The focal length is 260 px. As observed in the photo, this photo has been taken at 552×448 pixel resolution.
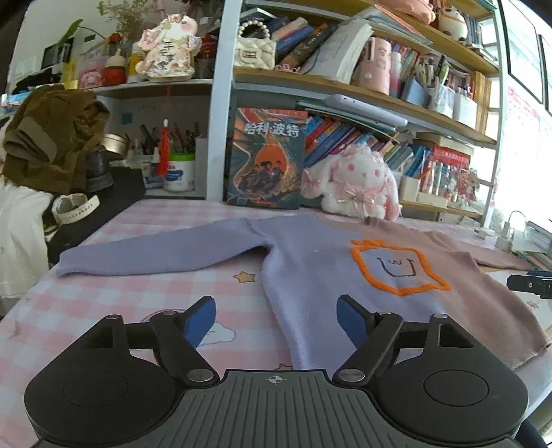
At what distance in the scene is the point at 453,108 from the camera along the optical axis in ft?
1.928

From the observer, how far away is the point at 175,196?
2.071 ft

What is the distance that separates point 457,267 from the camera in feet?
1.223

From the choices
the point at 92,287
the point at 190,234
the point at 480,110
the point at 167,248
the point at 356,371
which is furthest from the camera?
the point at 480,110

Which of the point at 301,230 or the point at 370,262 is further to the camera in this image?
the point at 301,230

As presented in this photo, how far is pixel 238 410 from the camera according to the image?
4.7cm

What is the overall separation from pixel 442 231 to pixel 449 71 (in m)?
0.570

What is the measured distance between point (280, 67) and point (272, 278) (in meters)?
0.531

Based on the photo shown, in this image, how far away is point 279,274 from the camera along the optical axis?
0.304m

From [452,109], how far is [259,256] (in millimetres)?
737

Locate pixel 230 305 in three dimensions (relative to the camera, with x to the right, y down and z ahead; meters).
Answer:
(-0.047, 0.070, 0.253)

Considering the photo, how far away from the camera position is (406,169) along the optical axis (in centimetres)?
72.6

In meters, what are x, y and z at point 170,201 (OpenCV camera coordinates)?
(-0.251, -0.084, 0.573)

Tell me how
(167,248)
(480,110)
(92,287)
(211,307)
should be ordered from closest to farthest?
(211,307) → (92,287) → (167,248) → (480,110)

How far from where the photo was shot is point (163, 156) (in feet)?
1.898

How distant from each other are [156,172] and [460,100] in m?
0.968

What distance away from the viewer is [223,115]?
53.8 cm

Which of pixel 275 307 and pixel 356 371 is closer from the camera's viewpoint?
pixel 356 371

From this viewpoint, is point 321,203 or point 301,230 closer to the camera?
point 301,230

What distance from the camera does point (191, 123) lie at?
0.775 metres

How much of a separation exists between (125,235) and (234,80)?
0.495 meters

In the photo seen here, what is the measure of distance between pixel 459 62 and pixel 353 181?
703mm

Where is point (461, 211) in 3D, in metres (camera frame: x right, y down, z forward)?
(0.648, -0.093, 0.736)
